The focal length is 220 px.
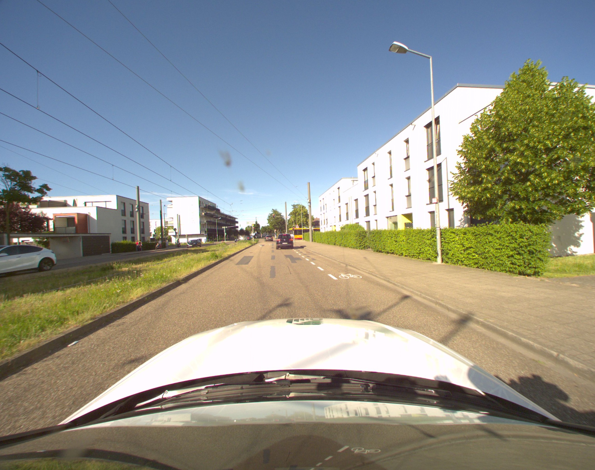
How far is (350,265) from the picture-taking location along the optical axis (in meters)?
10.3

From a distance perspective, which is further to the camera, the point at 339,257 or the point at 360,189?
the point at 360,189

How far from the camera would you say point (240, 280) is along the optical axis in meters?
7.39

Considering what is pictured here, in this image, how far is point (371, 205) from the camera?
23.2 metres

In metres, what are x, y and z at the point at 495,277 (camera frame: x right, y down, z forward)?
(5.20, 1.16, 5.96)

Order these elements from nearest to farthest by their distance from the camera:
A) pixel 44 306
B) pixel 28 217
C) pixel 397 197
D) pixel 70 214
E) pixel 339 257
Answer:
pixel 44 306, pixel 339 257, pixel 397 197, pixel 28 217, pixel 70 214

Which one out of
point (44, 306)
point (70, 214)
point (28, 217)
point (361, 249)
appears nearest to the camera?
point (44, 306)

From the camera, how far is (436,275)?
6.81 m

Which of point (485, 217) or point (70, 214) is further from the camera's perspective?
point (70, 214)

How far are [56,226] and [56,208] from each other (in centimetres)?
312

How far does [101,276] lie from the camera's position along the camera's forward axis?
392 inches

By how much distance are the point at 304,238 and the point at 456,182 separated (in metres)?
39.7

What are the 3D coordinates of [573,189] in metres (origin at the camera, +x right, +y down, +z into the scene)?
(7.97, -1.27, 6.54)

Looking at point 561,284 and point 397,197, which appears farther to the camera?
point 397,197

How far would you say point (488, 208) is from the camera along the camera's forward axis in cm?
771

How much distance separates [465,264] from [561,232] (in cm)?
494

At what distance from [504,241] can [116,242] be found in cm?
3925

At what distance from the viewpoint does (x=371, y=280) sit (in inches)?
277

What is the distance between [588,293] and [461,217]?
29.3 ft

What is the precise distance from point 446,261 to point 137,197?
4065 centimetres

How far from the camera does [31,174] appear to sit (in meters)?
14.4

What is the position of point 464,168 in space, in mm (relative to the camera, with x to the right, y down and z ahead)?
(6627, -2634, 9088)

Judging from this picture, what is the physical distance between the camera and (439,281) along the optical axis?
19.8ft
